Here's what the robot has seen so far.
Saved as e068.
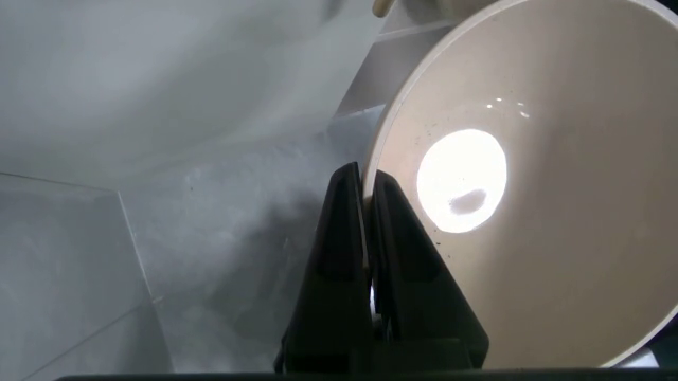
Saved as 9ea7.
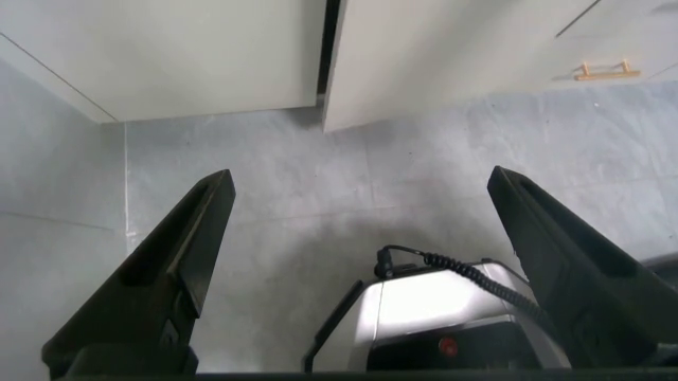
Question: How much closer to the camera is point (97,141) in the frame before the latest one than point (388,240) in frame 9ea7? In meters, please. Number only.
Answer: 0.51

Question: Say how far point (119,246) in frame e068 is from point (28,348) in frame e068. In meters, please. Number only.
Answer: 0.28

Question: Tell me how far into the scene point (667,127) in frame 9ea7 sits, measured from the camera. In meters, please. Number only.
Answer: 0.99

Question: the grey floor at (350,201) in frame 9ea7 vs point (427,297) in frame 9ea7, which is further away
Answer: grey floor at (350,201) in frame 9ea7

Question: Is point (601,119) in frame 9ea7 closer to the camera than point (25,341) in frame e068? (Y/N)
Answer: N.

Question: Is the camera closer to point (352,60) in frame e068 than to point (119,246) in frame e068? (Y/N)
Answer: Y.

